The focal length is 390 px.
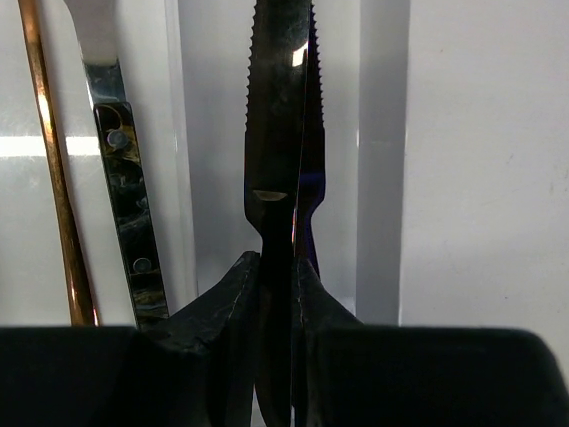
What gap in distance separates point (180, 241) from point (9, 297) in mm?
64

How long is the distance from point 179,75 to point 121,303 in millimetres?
92

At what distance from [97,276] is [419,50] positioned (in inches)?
6.71

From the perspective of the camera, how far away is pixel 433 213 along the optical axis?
20.0 centimetres

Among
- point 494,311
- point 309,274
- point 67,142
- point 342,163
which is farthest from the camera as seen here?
point 494,311

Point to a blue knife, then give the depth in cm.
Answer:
[314, 207], 15.2 cm

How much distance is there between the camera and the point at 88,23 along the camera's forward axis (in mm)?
134

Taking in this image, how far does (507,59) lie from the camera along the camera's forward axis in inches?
7.80

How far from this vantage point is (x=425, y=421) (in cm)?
2.9

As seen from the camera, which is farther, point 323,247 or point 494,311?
point 494,311

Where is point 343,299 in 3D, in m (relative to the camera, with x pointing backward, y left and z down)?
(-0.190, -0.029, 0.042)

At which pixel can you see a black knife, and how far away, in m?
(275, 146), 0.133 m

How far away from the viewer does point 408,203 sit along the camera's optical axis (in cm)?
19.4

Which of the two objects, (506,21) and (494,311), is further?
(494,311)

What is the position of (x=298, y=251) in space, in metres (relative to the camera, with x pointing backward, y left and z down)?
(-0.144, -0.005, 0.014)

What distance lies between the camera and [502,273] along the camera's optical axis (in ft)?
0.732

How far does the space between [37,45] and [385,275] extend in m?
0.171

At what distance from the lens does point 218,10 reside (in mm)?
148

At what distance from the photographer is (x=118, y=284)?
0.509 feet
